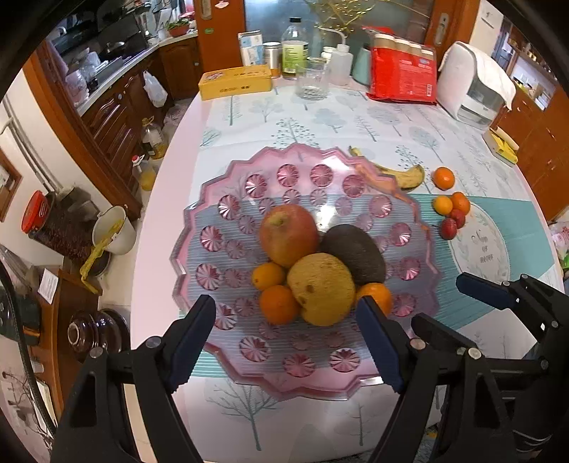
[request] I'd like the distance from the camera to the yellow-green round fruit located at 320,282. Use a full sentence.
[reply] The camera is separated from the yellow-green round fruit located at 320,282 by 17.7 cm.
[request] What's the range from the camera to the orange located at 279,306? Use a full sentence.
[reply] The range from the camera to the orange located at 279,306 is 19.5 cm.
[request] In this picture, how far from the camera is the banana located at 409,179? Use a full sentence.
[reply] Relative to the camera, the banana located at 409,179 sits at a depth of 29.7 cm.
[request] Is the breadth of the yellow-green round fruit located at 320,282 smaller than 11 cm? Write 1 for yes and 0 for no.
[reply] 1
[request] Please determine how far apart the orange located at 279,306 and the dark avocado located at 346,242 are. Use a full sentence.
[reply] The vector from the orange located at 279,306 to the dark avocado located at 346,242 has a length of 9.2 cm.
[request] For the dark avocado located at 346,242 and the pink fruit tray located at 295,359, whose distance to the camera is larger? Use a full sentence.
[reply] Between the pink fruit tray located at 295,359 and the dark avocado located at 346,242, the one that lies farther from the camera is the dark avocado.
